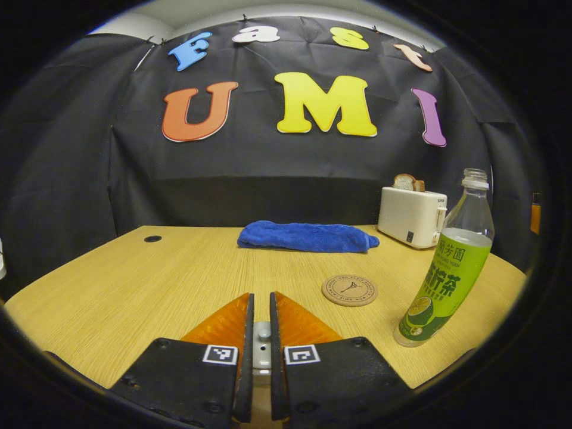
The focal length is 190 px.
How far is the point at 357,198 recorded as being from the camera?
562mm

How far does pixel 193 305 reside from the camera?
19.7 centimetres

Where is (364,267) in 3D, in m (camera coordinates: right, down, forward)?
(0.148, 0.108, 0.320)

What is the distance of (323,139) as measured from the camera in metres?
0.530

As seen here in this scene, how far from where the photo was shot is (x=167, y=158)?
529 millimetres

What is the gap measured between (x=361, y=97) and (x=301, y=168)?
1.273 feet

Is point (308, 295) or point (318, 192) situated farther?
point (318, 192)

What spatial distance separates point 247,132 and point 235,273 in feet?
1.524

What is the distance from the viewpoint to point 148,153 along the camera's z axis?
20.52 inches

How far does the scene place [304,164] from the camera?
53.6 centimetres

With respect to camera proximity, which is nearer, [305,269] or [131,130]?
[305,269]

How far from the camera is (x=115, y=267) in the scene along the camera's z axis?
0.243 meters

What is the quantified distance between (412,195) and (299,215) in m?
0.330

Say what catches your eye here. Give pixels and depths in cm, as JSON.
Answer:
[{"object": "pale wooden table", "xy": [130, 286], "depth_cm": 20.2}]

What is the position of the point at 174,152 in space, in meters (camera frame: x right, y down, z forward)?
(-0.367, -0.244, 0.529)

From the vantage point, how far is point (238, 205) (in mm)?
558

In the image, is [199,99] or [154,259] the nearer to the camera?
[154,259]

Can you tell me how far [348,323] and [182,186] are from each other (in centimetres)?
60.0
